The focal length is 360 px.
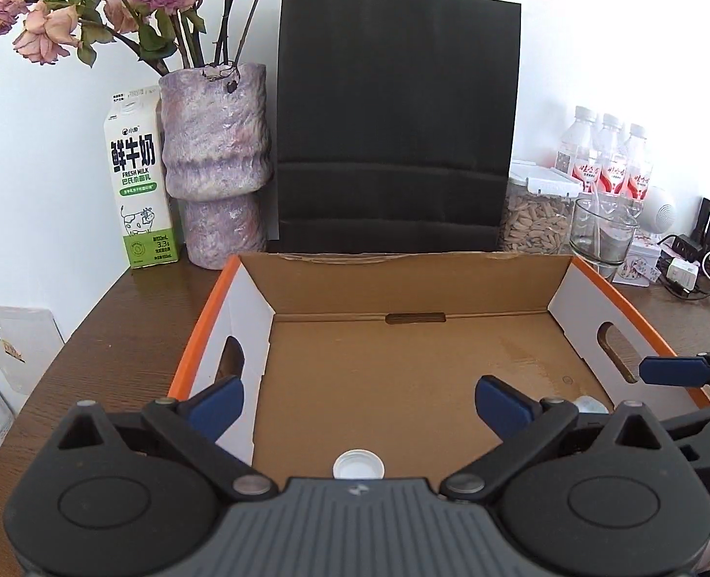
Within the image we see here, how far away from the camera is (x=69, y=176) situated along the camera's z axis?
0.449m

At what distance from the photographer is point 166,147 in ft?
1.142

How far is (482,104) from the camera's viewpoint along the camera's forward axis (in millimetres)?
328

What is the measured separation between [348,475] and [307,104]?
13.10 inches

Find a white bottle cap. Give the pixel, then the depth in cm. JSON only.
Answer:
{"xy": [358, 465], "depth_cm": 20.2}

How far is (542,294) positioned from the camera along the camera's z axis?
0.343m

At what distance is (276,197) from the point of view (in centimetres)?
42.1

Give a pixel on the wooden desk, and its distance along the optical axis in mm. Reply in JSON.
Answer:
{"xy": [120, 314], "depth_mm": 343}

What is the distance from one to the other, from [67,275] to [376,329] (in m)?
0.621

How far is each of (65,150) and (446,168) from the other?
588 mm

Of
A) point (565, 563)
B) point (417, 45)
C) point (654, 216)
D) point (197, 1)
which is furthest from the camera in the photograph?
point (654, 216)

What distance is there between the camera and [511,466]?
0.063m

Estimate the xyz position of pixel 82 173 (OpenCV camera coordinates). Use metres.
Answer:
(-0.447, -0.187, 0.449)

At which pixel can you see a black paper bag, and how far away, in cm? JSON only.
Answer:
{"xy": [397, 124], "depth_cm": 34.8}

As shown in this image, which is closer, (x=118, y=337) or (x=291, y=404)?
(x=291, y=404)

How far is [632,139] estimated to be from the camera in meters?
0.417

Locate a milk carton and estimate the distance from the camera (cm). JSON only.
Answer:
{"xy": [139, 182], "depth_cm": 37.8}

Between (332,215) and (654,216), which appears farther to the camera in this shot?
(654,216)

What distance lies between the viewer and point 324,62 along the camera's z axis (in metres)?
0.316

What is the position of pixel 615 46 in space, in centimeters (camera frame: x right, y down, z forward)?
(40.4, -37.9, 36.0)

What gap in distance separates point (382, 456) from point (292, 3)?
414mm
